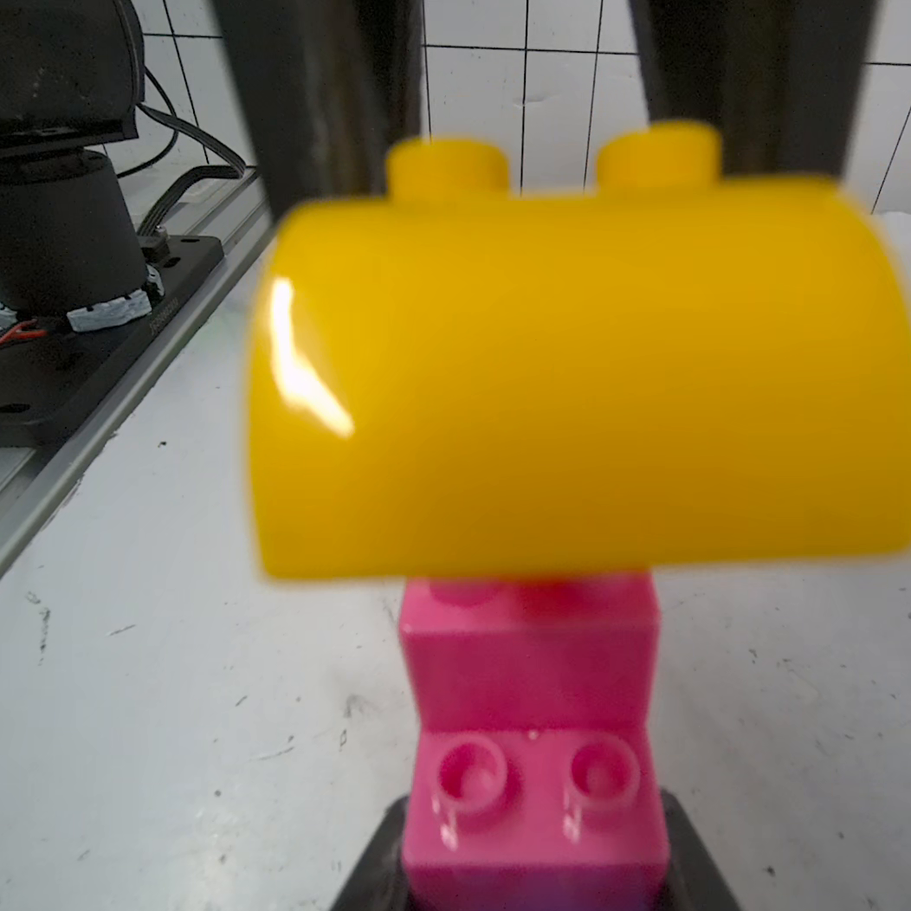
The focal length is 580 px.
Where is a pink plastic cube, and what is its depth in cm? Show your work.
Location: (533, 825)
Edges: (405, 832), (664, 827)
Apparent size = sqrt((664 - 405)^2 + (832 - 827)^2) = 259 px
Physical size ≈ 3.4 cm
Depth = focal length * physical size / apparent size = 580 * 3.4 / 259 = 7.6 cm
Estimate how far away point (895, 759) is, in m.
0.14
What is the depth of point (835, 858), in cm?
12.6
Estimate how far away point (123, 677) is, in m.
0.15
